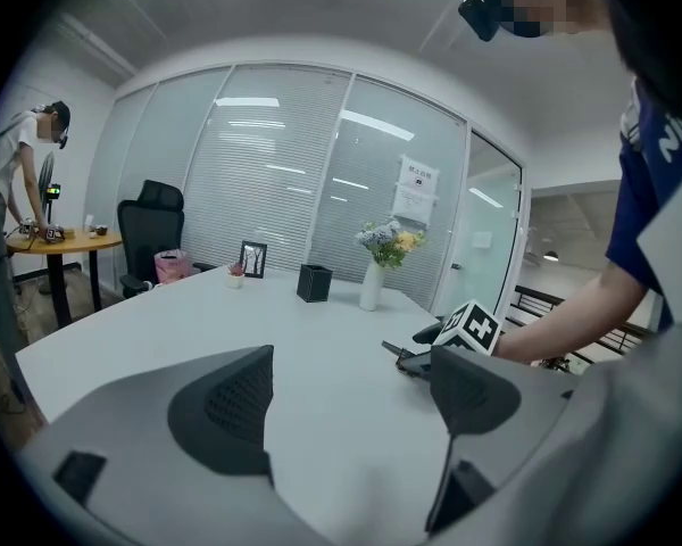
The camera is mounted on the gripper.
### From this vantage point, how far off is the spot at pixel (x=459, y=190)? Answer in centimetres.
114.1 centimetres

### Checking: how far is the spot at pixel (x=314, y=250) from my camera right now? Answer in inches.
45.9 inches

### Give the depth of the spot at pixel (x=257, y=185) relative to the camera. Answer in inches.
41.1 inches

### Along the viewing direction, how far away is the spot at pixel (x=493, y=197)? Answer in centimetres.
130.4 centimetres

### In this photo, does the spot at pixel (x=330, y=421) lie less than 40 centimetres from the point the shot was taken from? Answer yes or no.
yes

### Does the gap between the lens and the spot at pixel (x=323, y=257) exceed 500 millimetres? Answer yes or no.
yes

